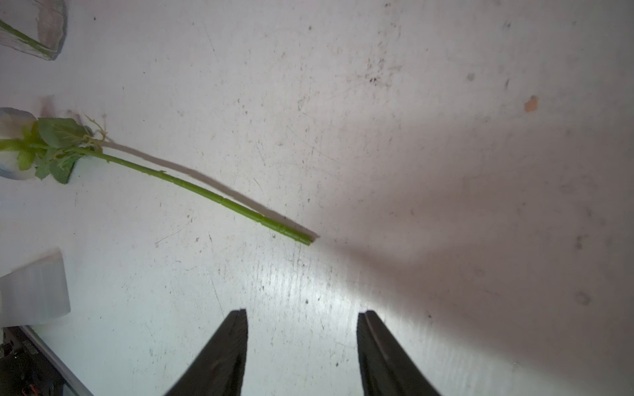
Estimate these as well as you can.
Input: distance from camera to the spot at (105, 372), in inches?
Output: 10 in
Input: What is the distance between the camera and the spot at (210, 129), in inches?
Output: 7 in
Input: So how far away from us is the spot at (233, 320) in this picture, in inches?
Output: 3 in
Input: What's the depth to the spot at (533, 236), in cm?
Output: 10 cm
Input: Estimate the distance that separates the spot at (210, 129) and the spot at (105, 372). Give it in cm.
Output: 30 cm
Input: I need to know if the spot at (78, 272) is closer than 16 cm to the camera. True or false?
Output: False
